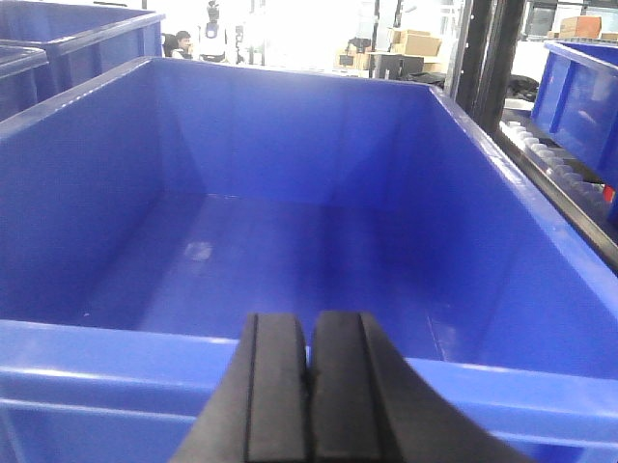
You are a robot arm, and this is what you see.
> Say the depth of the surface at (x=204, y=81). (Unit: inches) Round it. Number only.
22
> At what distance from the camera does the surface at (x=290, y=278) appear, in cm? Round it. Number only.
48
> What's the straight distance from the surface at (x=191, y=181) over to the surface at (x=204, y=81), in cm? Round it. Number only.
13
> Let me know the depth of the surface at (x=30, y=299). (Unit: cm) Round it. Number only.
34
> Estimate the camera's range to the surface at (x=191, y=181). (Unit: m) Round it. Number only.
0.61
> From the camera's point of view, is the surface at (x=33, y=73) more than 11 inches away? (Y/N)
Y
